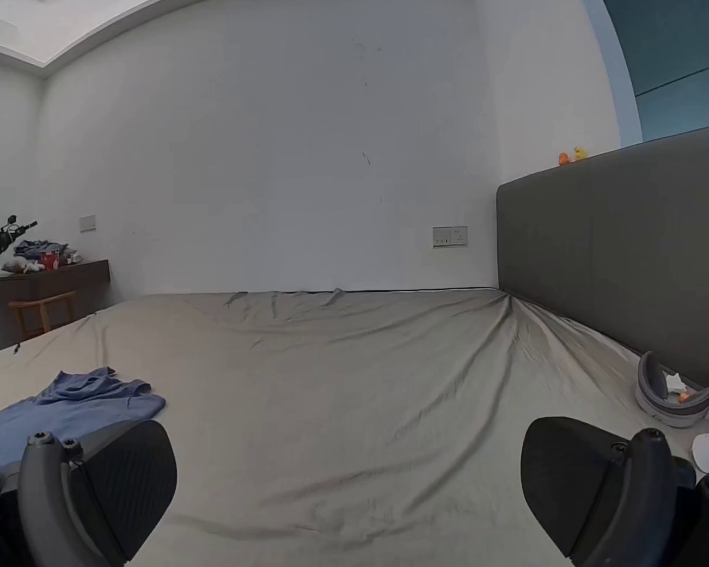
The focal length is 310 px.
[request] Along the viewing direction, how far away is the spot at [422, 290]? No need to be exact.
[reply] Approx. 149cm.
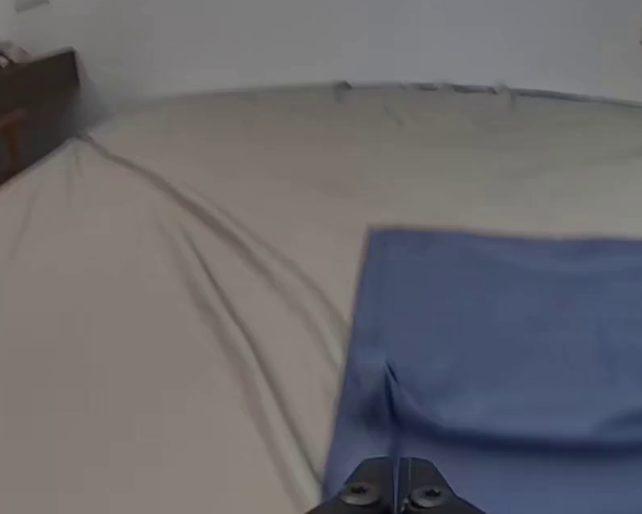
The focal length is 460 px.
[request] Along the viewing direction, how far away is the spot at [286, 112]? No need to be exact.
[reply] Approx. 111cm.
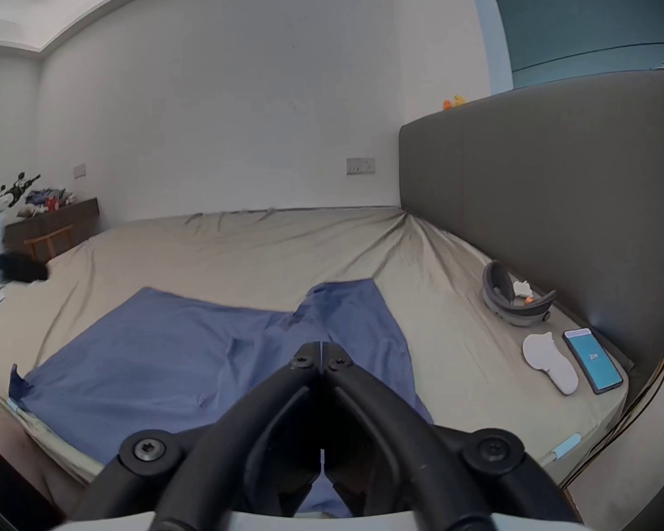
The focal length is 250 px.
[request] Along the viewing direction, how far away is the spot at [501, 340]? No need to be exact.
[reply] Approx. 38cm.
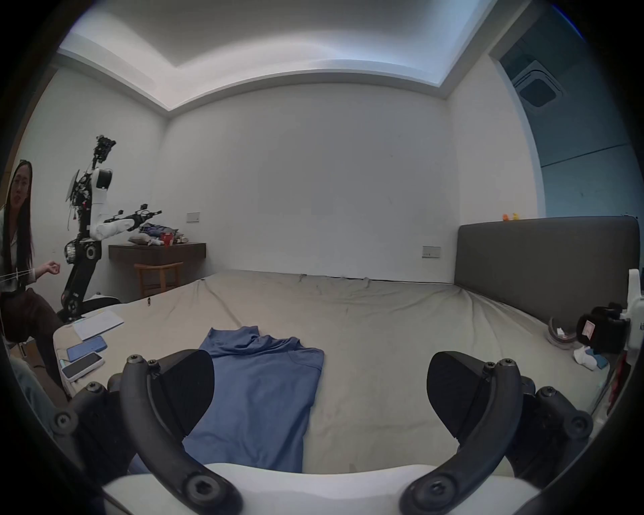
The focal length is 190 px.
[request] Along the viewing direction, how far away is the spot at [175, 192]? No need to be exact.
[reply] Approx. 156cm.
